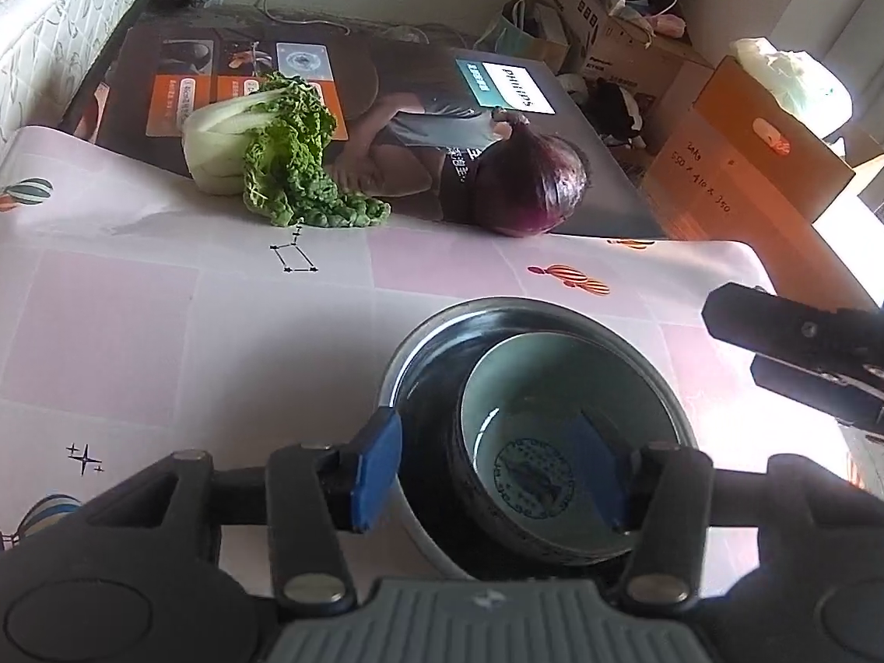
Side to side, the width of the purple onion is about 0.09m.
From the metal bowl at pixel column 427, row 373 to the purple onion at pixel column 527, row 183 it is 0.22m.
